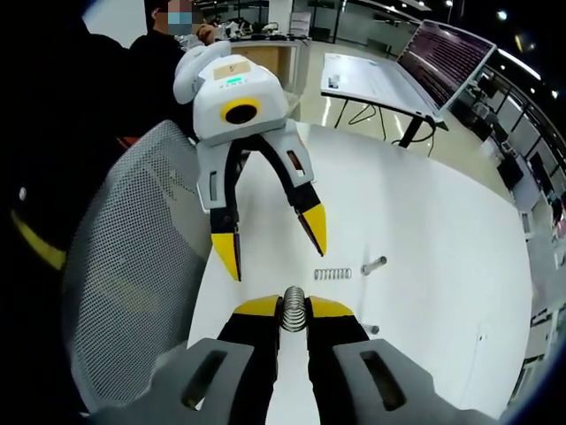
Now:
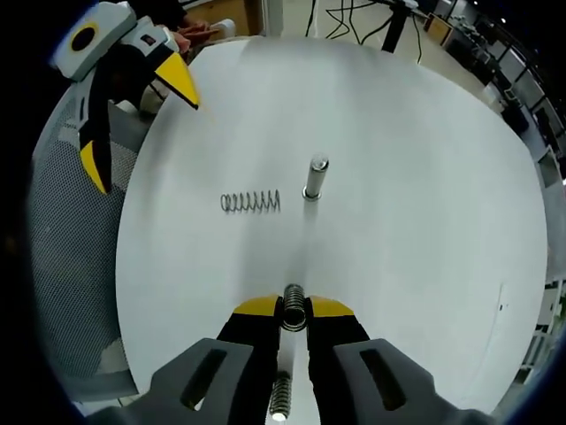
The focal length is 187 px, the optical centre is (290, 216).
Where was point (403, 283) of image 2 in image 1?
[411, 321]
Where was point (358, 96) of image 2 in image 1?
[391, 201]
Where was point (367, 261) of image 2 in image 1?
[392, 309]
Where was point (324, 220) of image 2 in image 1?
[371, 287]
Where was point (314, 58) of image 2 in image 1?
[362, 161]
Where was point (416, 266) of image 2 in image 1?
[418, 312]
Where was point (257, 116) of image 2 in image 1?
[330, 212]
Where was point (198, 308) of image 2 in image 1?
[288, 341]
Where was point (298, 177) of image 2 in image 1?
[358, 260]
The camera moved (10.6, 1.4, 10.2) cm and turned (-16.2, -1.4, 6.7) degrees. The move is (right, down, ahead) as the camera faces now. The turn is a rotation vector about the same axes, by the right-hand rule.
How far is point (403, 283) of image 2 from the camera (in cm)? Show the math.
In image 1: (411, 321)
Lens distortion: too large to triangulate
Estimated depth ≈ 14.7 cm
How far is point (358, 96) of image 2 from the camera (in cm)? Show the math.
In image 1: (391, 201)
Lens distortion: too large to triangulate
Estimated depth ≈ 19.6 cm
